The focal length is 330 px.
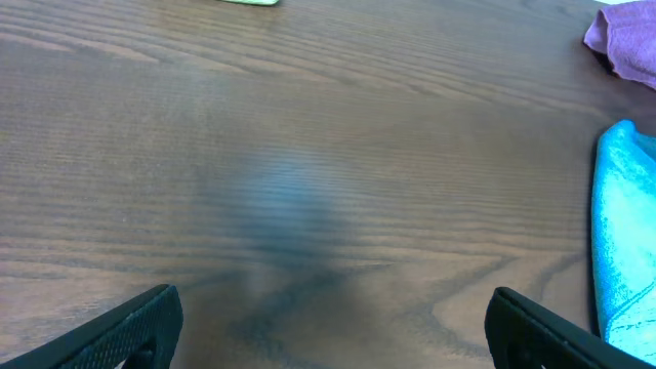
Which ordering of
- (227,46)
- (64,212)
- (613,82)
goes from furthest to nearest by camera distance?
(613,82), (227,46), (64,212)

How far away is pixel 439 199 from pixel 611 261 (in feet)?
0.517

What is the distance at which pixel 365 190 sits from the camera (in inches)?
10.39

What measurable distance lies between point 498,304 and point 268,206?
171 mm

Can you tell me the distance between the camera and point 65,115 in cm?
22.8

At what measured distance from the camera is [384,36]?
0.389 metres

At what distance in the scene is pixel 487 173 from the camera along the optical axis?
1.025 feet

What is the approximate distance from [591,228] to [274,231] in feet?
0.969

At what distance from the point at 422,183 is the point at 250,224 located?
0.148 m

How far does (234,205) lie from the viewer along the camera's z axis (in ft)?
0.745

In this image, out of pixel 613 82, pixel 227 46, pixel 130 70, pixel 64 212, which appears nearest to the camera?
pixel 64 212

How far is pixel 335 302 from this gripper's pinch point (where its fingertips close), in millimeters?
123

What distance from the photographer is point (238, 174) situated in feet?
0.789

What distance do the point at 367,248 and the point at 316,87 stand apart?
159 mm

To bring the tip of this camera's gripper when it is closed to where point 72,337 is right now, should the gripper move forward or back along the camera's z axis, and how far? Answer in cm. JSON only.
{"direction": "back", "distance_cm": 3.2}

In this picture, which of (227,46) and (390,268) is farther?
(227,46)

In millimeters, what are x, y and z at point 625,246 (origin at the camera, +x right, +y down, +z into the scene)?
(263, 55, 293)

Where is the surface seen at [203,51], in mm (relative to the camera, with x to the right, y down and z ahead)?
(-114, -119, 296)

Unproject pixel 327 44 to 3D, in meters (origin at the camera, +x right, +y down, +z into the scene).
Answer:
(-0.003, -0.148, 0.351)

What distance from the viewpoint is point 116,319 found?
0.071m

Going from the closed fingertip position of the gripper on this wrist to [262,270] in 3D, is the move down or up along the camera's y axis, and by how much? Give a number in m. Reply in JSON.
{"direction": "down", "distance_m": 0.020}

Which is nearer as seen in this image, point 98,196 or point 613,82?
point 98,196

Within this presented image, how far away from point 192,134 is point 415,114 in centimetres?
20.7

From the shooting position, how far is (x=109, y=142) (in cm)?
22.6

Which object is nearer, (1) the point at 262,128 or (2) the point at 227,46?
(1) the point at 262,128

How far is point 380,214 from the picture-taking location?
0.256 metres

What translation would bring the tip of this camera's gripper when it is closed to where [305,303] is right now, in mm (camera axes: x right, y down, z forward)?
(-14, 40, 110)
